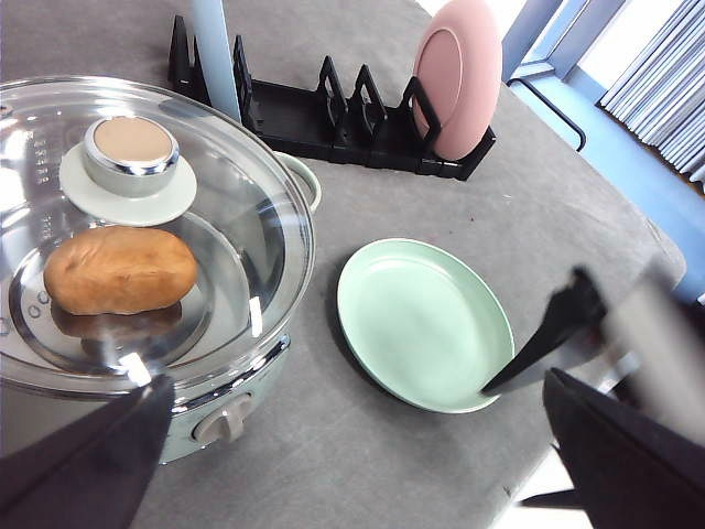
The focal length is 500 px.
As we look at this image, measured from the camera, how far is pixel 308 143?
24.29 inches

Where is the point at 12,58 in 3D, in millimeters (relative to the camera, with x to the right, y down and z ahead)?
(-381, -221, 536)

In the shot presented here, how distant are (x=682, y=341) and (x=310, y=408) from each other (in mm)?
285

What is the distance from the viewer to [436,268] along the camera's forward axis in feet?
1.947

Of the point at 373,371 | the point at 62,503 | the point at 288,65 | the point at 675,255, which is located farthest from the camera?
the point at 675,255

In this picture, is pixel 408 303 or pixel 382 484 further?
pixel 408 303

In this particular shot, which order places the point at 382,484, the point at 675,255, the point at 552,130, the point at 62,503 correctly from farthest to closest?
the point at 552,130
the point at 675,255
the point at 382,484
the point at 62,503

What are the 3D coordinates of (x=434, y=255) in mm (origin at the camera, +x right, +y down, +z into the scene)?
(80, -10, 591)

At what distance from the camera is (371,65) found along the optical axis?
2.762 ft

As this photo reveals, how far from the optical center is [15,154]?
0.328 metres

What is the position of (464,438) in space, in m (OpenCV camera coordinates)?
(0.092, 0.164, 0.472)

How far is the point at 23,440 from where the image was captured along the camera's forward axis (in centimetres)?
27.7

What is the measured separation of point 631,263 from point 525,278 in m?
0.239

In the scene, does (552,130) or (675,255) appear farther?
(552,130)

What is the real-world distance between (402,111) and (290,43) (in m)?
0.212

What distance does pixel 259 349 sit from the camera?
0.291 meters

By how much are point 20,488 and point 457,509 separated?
0.419m

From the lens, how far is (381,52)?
0.886 meters

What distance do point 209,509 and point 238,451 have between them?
44 mm

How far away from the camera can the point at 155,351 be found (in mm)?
375

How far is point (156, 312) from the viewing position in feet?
1.275

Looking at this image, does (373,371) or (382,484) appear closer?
(382,484)

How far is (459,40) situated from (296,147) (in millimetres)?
235
